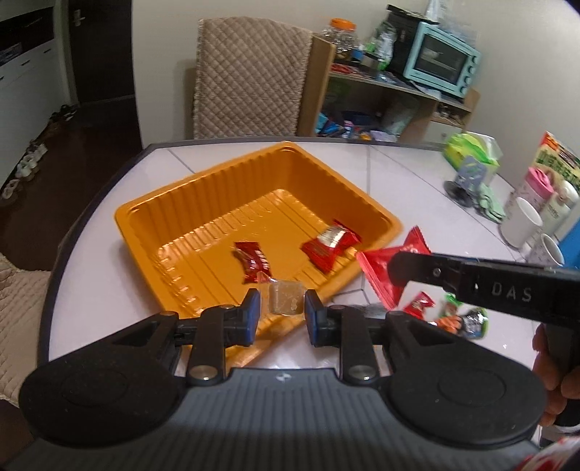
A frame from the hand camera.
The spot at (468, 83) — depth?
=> 100.8 cm.
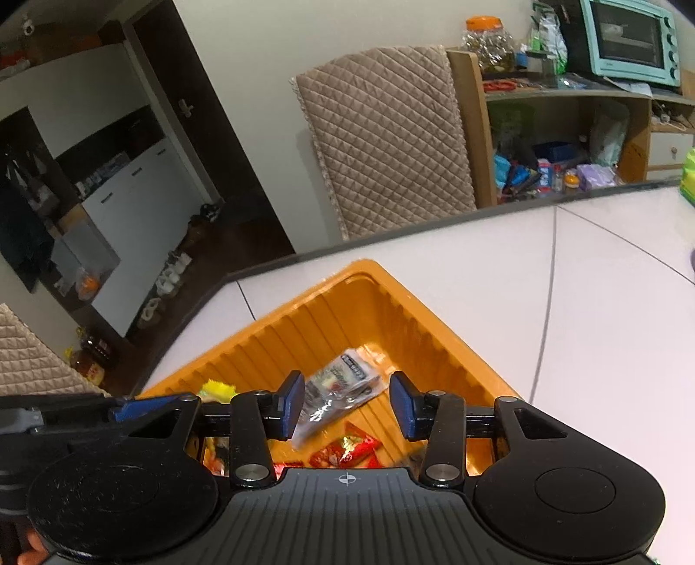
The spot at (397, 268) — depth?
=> 34.9 cm.
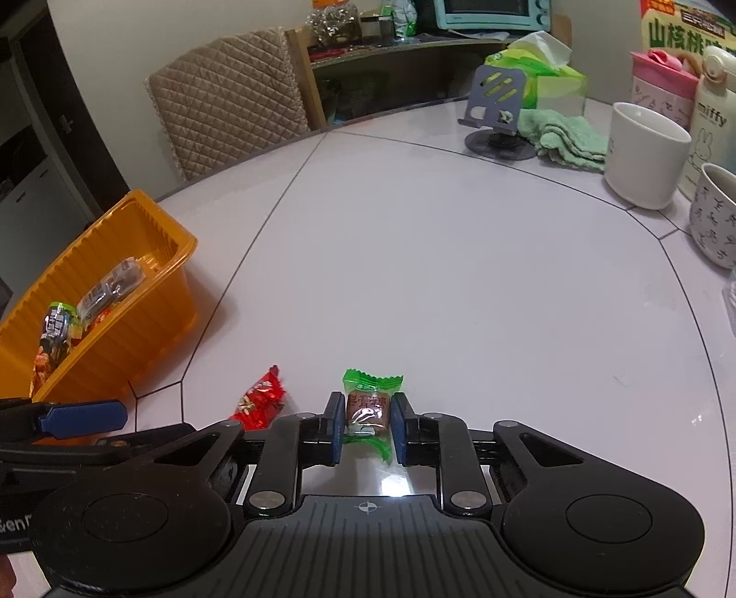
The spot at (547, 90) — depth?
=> 32.7 cm.
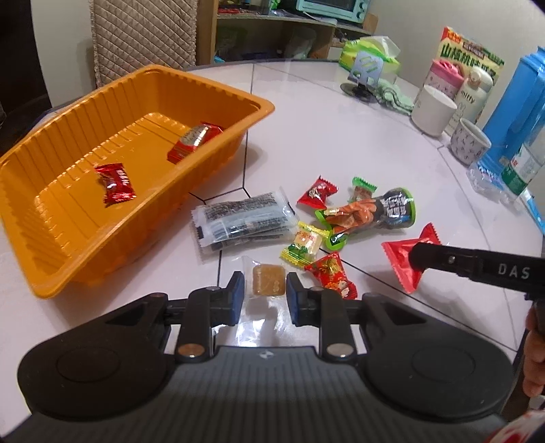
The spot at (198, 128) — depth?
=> 26.1 cm.
